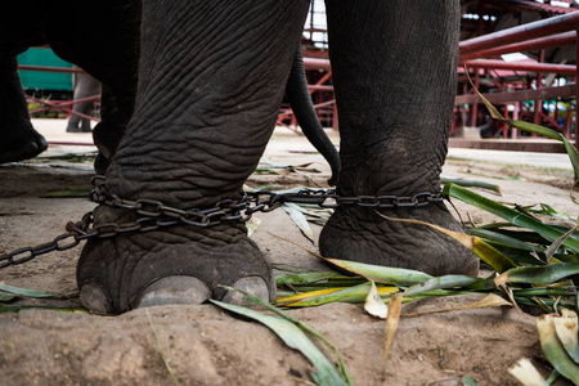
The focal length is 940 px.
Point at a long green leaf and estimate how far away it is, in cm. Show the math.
Pixel: (341, 296)
Endpoints: (287, 304), (395, 287)
Span in the image = √((395 − 287)² + (304 − 287)²) = 109 px
True span ≈ 20.8 cm
Distance from the camera = focal length × true span / span in the image = 940 × 20.8 / 109 = 179.4 cm
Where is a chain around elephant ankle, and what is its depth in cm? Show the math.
Pixel: (255, 202)
Endpoints: (93, 200), (440, 200)
Span in the image = 440 − 93 = 347 px
True span ≈ 70.5 cm
Distance from the camera = focal length × true span / span in the image = 940 × 70.5 / 347 = 191.0 cm
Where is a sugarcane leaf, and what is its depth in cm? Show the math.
Pixel: (467, 243)
Endpoints: (376, 211), (515, 265)
Span in the image = √((515 − 376)² + (265 − 211)²) = 149 px
True span ≈ 29.2 cm
Distance from the camera = focal length × true span / span in the image = 940 × 29.2 / 149 = 184.2 cm
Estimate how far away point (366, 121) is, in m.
2.183
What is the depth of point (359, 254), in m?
2.104
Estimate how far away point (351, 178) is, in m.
2.238
